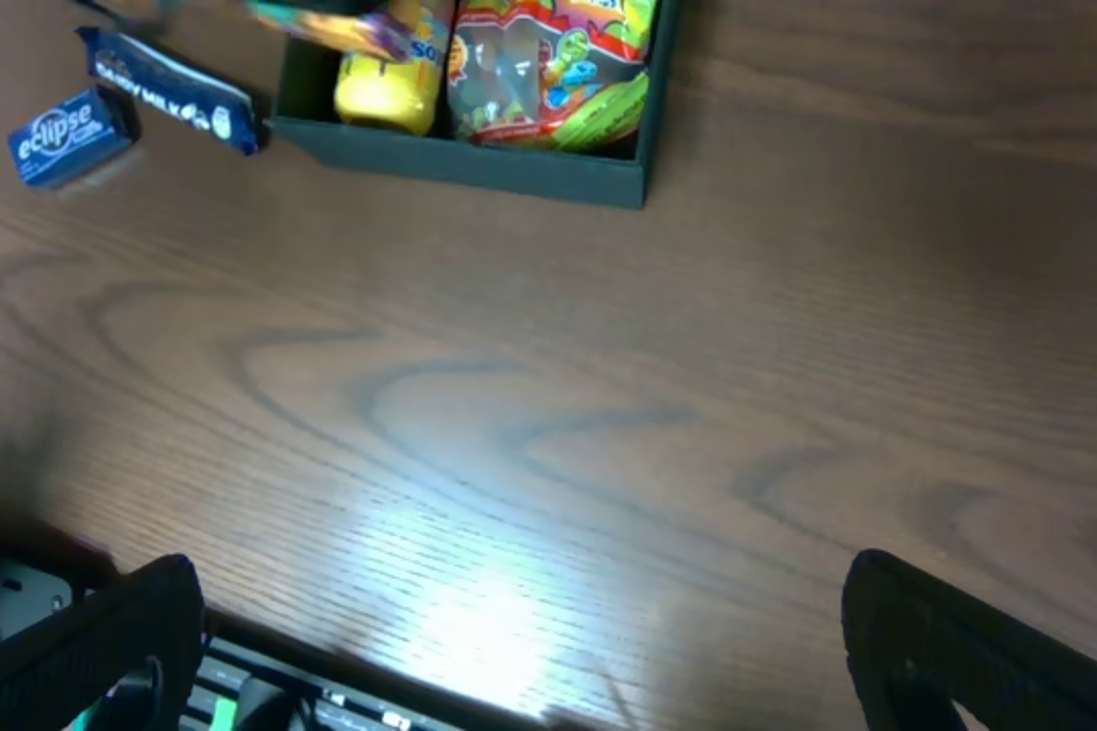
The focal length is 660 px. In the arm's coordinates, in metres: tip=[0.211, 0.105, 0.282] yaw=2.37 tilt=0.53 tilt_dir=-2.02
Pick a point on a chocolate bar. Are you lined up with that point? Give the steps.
Chocolate bar: pixel (173, 92)
Spot straight below the gripper: (606, 457)
Error right in the picture: about -0.266 m
Error up in the picture: about 0.225 m
Picture right, in the arm's axes = (cos(yaw), sin(yaw)) = (cos(2.37), sin(2.37)) = (-0.717, 0.697)
Picture up, in the arm's axes = (-sin(yaw), cos(yaw)) = (-0.697, -0.717)
Move = error right * picture right + error up * picture up = -0.266 * (-0.717, 0.697) + 0.225 * (-0.697, -0.717) = (0.034, -0.347) m
New position = tip + move = (0.211, 0.105) + (0.034, -0.347) = (0.245, -0.242) m
Distance to move = sqrt(0.034^2 + (-0.347)^2) = 0.349 m
Lined up (within 0.02 m)? 0.349 >= 0.02, so no
